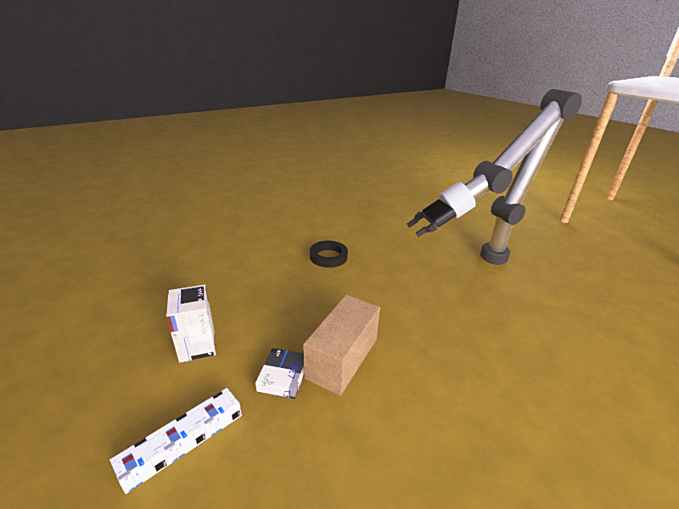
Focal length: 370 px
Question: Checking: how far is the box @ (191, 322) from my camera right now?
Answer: 70.8 cm

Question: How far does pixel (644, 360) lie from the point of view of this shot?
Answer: 79.3 cm

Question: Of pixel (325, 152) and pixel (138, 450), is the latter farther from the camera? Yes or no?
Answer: No

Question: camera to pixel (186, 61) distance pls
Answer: 250.4 cm

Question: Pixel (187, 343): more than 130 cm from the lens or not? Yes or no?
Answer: No

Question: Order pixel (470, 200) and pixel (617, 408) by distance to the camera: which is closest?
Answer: Pixel (617, 408)

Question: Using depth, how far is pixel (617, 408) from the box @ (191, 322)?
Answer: 80.9 cm

